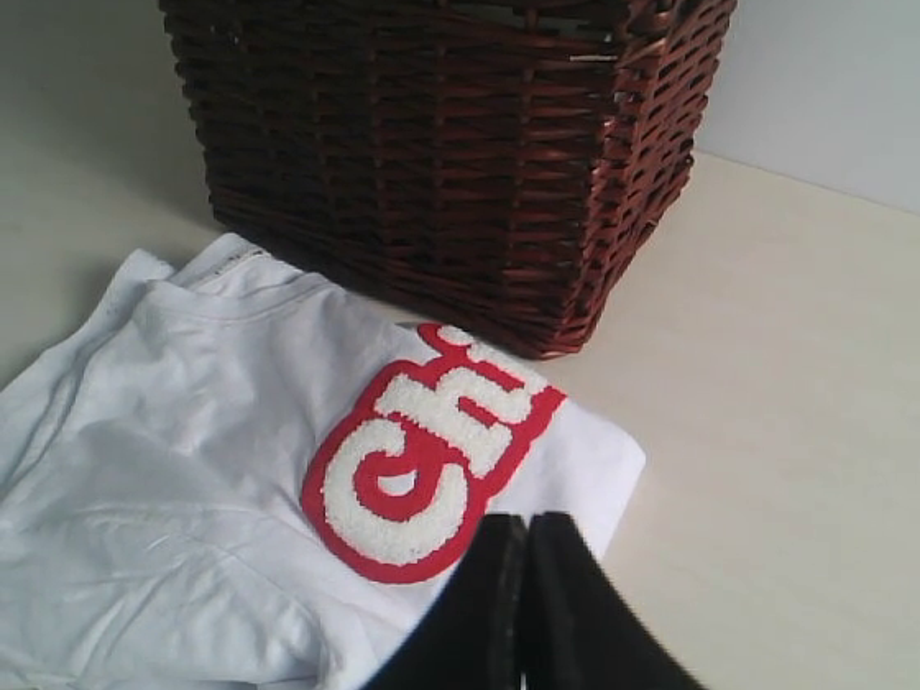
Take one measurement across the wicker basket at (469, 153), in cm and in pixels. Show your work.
True size ≈ 31.5 cm
Opposite edges: (207, 170), (687, 170)
Apparent size = 687 - 207 = 480 px
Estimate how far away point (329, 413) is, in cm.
40.0
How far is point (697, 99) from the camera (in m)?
0.50
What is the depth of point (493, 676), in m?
0.07
